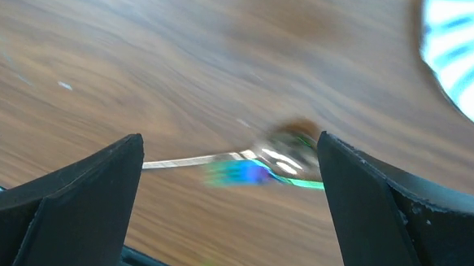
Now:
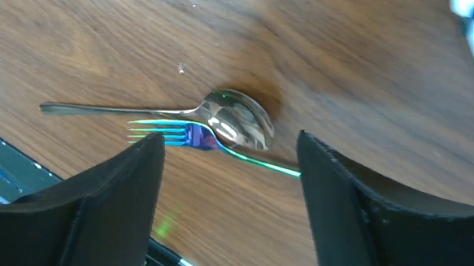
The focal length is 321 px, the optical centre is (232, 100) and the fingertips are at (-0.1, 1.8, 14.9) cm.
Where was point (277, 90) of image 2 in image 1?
[318, 128]
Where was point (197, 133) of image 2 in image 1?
[252, 170]
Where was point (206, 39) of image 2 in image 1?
[264, 97]
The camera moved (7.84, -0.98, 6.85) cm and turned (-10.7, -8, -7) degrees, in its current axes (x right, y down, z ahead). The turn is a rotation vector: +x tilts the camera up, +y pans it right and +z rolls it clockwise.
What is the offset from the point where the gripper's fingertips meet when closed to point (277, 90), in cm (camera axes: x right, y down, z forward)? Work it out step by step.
Same point in image 1: (318, 128)
Lens distortion: small
Corrected for the turn = (318, 128) rotated by (10.7, 8, 7) degrees = (367, 81)
Shift in x = 367 − 277 = 90 px
Pixels from centre = 367 − 232 = 135 px
Depth = (focal length × move right − pixels from centre × move ahead) / shift = (321 × 7.84 − 135 × 6.85) / 90 = (2516.64 − 924.75) / 90 = 1591.89 / 90 = 17.7 cm
Right of the camera = (x − centre x) × depth / focal length = (277 − 232) × 17.7 / 321 = 2.5 cm
Down from the camera = (y − centre y) × depth / focal length = (90 − 100) × 17.7 / 321 = -0.6 cm
From the fingertips = (right, down, depth) − fingertips = (2.5, -0.6, 17.7) − (-0.1, 1.8, 14.9) = (2.6, -2.4, 2.8) cm
Between the fingers? no
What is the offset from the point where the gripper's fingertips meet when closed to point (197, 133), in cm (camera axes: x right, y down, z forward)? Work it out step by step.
Same point in image 1: (252, 170)
Lens distortion: small
Corrected for the turn = (252, 170) rotated by (10.7, 8, 7) degrees = (292, 114)
Shift in x = 292 − 197 = 95 px
Pixels from centre = 292 − 232 = 60 px
Depth = (focal length × move right − pixels from centre × move ahead) / shift = (321 × 7.84 − 60 × 6.85) / 95 = (2516.64 − 411) / 95 = 2105.64 / 95 = 22.2 cm
Right of the camera = (x − centre x) × depth / focal length = (197 − 232) × 22.2 / 321 = -2.4 cm
Down from the camera = (y − centre y) × depth / focal length = (133 − 100) × 22.2 / 321 = 2.3 cm
From the fingertips = (right, down, depth) − fingertips = (-2.4, 2.3, 22.2) − (-0.1, 1.8, 14.9) = (-2.3, 0.5, 7.3) cm
Between the fingers? no
